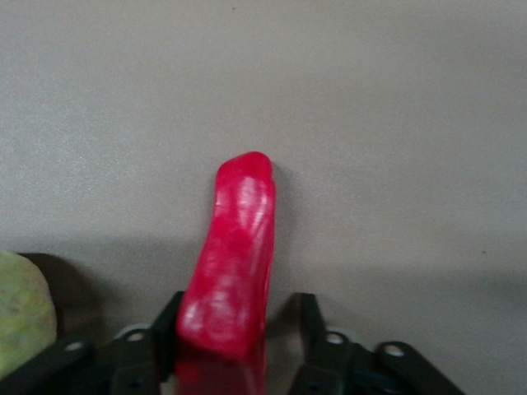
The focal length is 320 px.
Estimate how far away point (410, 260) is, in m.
0.158
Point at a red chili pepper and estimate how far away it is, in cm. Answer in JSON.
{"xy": [220, 327], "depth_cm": 12.1}
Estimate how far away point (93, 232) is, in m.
0.152
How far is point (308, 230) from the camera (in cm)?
15.7
